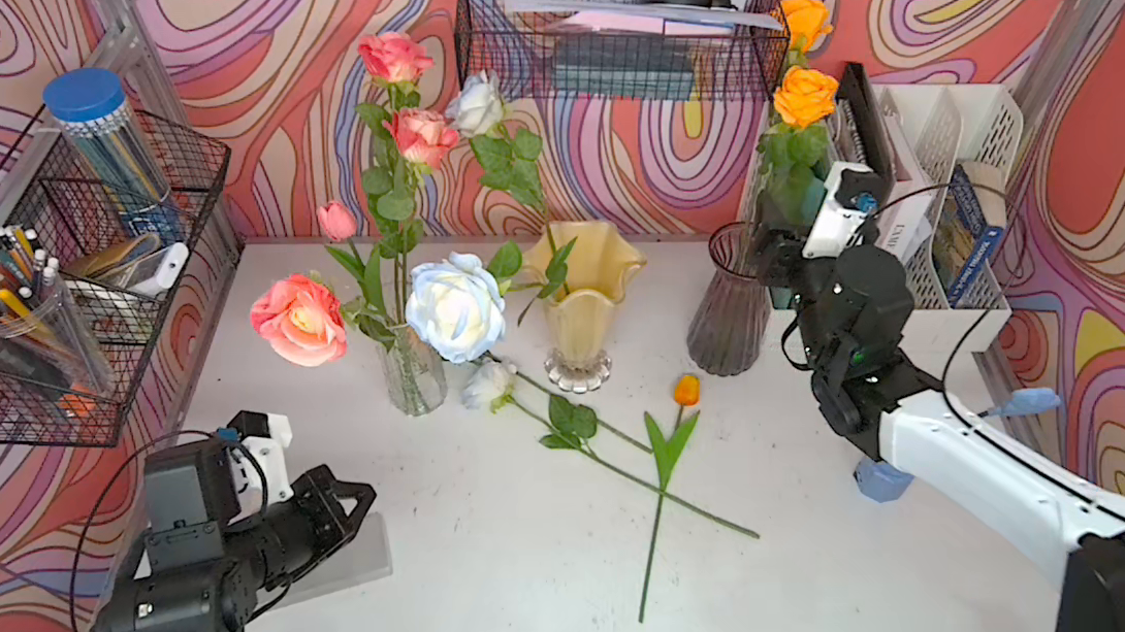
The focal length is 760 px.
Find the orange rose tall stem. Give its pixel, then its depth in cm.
(805, 34), 87.0 cm
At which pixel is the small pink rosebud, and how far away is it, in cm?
(340, 223), 82.1 cm
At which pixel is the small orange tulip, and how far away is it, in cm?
(687, 389), 102.5 cm
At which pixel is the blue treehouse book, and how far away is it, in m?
(967, 236), 1.024 m
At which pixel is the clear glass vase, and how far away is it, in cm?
(416, 377), 97.8 cm
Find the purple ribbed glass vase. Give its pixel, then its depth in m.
(730, 317), 1.093 m
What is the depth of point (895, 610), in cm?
87.4
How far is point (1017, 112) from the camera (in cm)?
100.5
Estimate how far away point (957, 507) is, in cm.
55.8
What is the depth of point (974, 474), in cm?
53.7
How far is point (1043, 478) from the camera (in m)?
0.51
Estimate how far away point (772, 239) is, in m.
0.73
